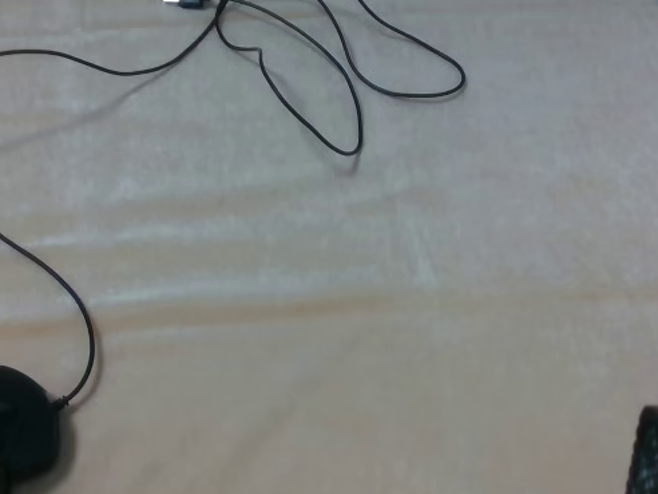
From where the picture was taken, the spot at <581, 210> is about 49.9 centimeters away.
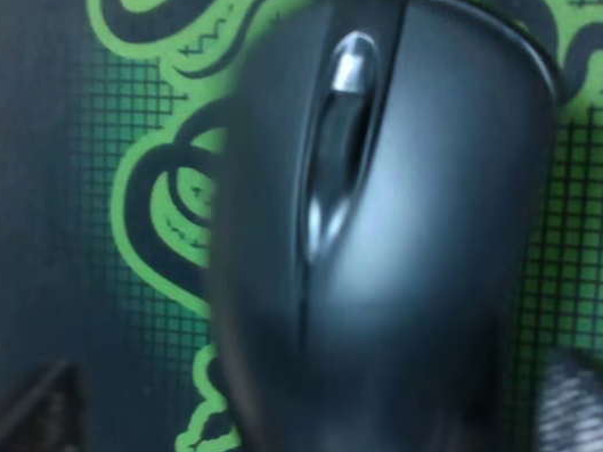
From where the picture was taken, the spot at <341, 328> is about 12.6 centimeters away.
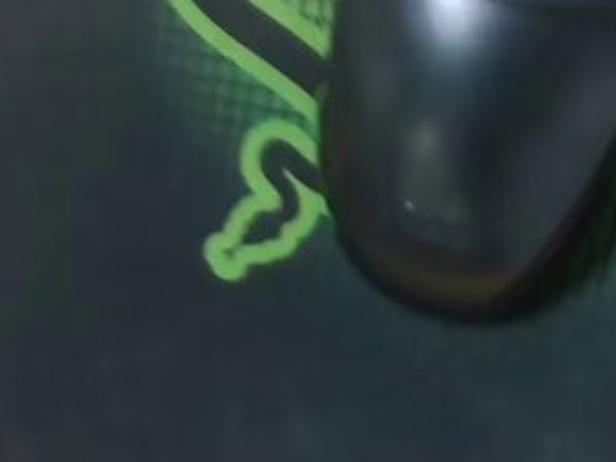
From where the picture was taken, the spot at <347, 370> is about 23.4 centimeters away.
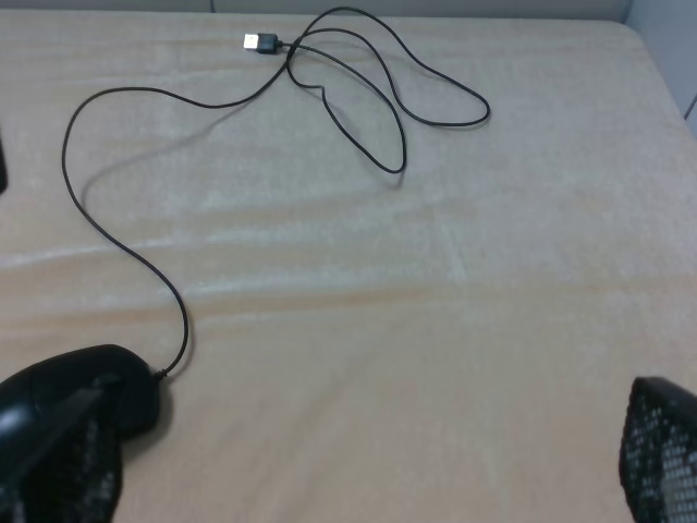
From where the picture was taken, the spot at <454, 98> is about 56.0 centimeters away.
